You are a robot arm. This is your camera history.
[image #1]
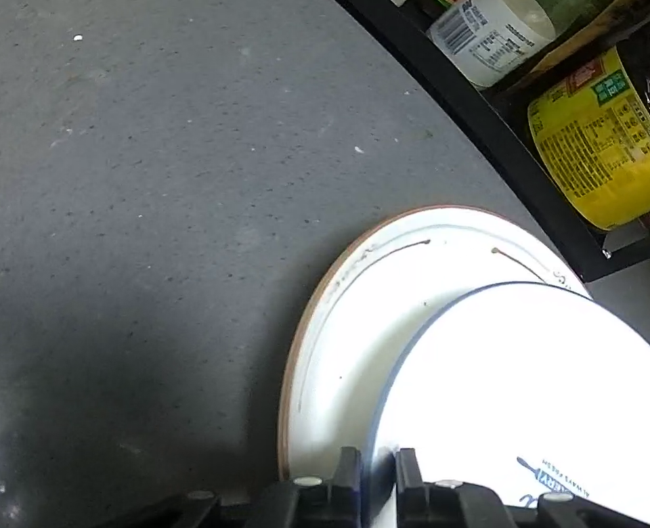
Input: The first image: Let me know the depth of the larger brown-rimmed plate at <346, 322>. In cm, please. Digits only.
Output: 16.6
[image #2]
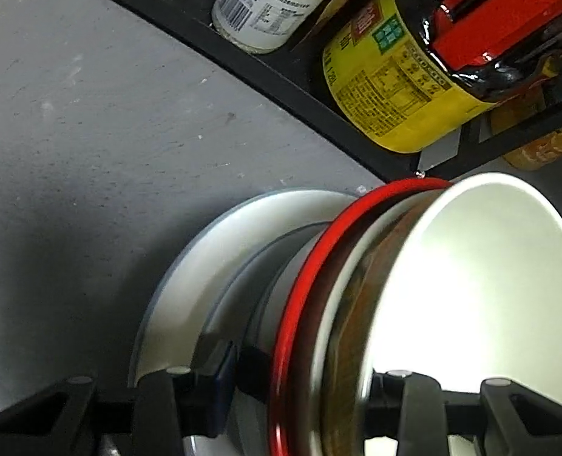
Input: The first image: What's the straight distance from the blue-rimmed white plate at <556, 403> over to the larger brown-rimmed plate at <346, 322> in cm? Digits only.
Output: 10.7
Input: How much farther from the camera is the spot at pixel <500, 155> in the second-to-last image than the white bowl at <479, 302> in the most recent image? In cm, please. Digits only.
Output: 7.6
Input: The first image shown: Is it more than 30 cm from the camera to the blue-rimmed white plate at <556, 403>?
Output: No.
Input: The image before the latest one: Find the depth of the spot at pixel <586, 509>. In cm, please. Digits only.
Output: 7.9
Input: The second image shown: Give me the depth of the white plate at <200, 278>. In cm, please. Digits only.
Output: 19.4
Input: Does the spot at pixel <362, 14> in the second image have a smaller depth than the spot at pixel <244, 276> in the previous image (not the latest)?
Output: No.
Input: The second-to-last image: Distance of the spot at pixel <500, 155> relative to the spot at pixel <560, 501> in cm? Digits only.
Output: 23.0
